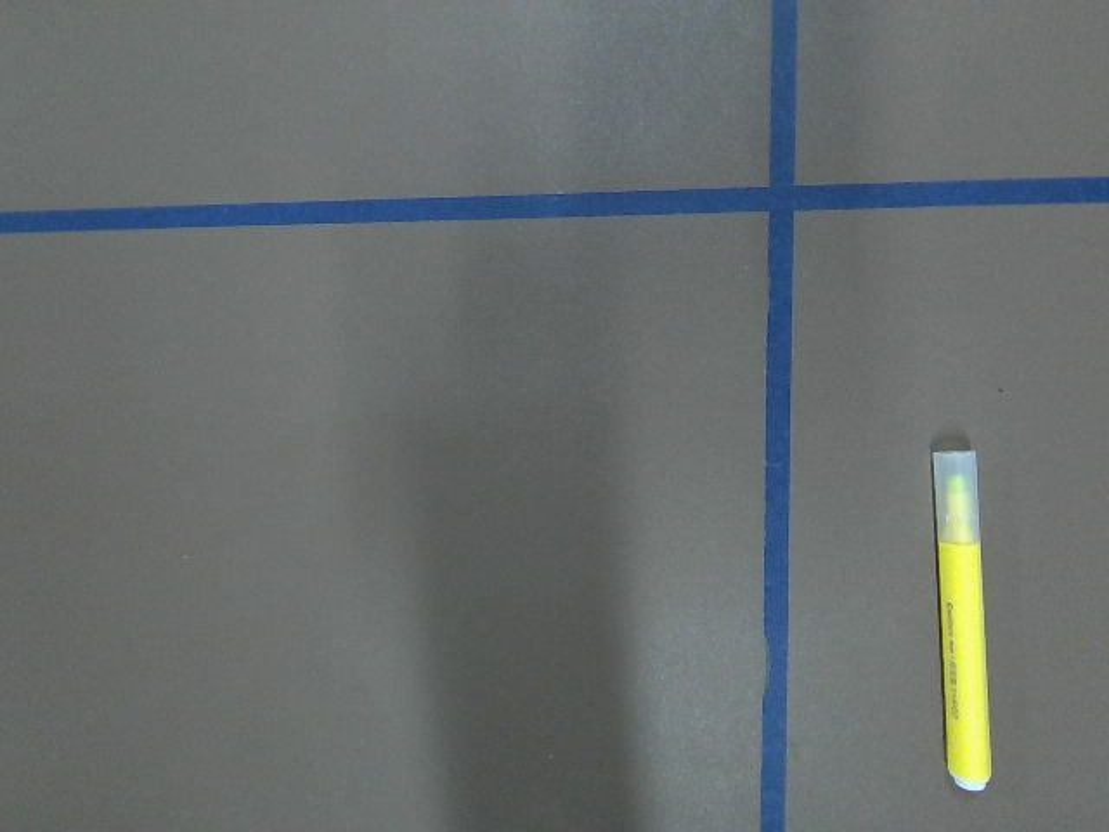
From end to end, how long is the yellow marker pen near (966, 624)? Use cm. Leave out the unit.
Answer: 13.8
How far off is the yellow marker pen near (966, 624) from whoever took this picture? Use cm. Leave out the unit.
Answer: 31.9
